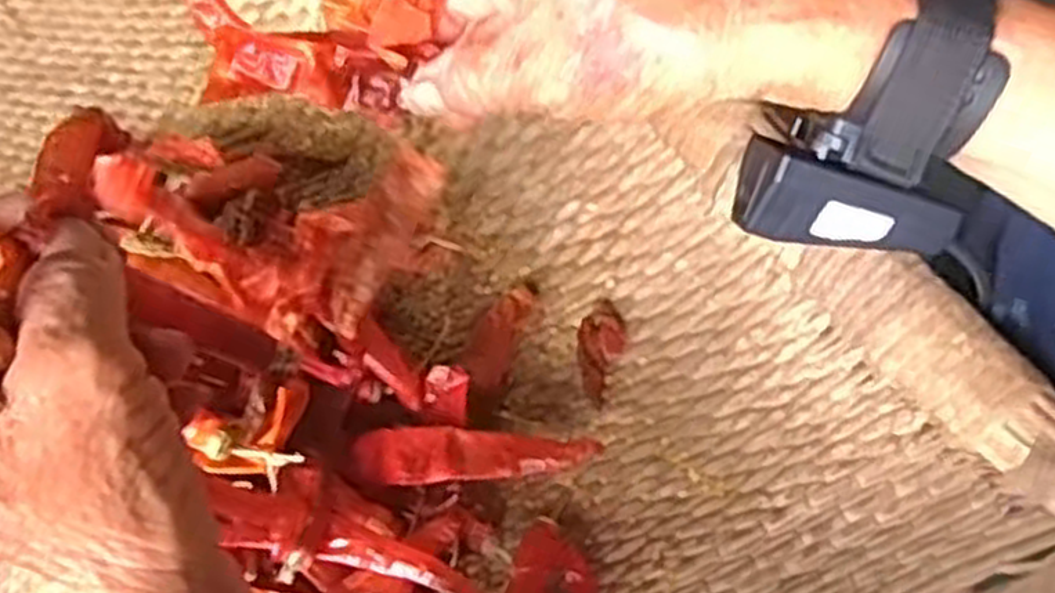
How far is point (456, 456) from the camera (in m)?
0.377
